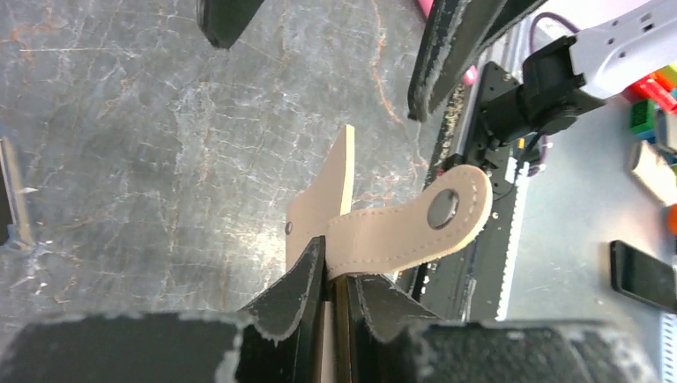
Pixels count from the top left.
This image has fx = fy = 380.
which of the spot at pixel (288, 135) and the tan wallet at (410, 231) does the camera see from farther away The spot at pixel (288, 135) is the more distant one.
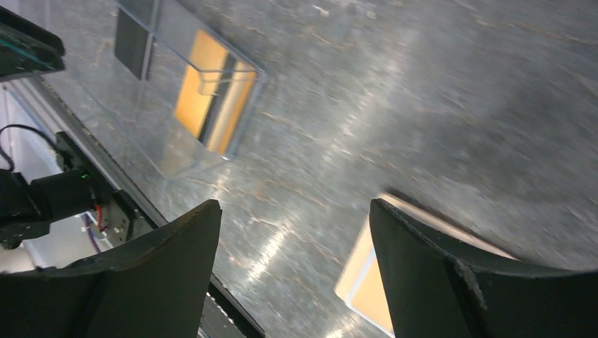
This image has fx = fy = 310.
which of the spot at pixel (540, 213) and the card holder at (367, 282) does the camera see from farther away The card holder at (367, 282) is the more distant one.
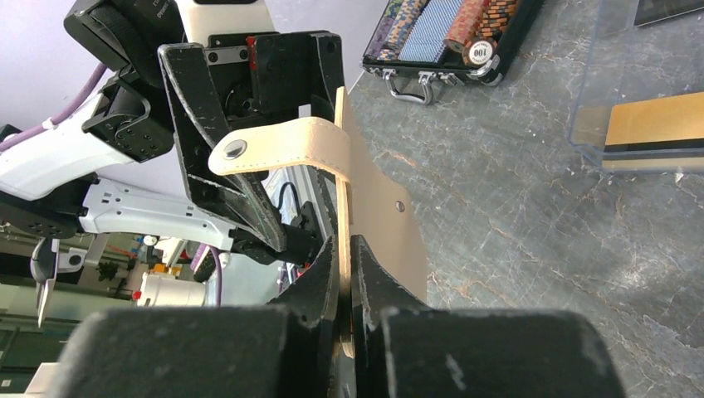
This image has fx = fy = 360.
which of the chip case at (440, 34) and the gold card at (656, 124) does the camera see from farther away The chip case is the more distant one.
